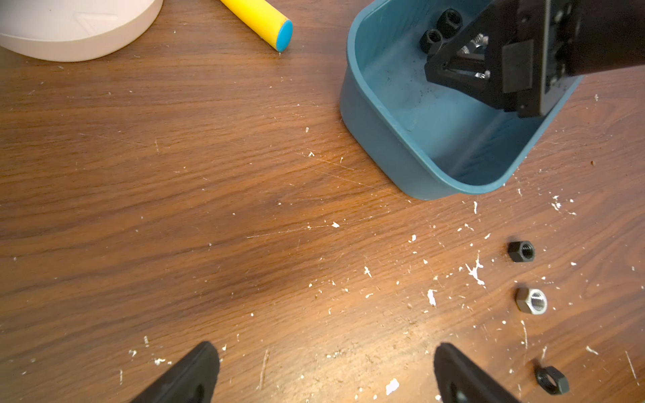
Sliding the black nut located at (520, 249) over to the teal storage box located at (446, 146) would move it in the image in this vertical direction: up.
The gripper lines up with the black nut located at (520, 249) by moving to the right.
For the silver nut located at (529, 297) to be centred across the width of the image, it must move to the left.
Vertical direction in the photo, the silver nut located at (529, 297) to the teal storage box located at (446, 146): up.
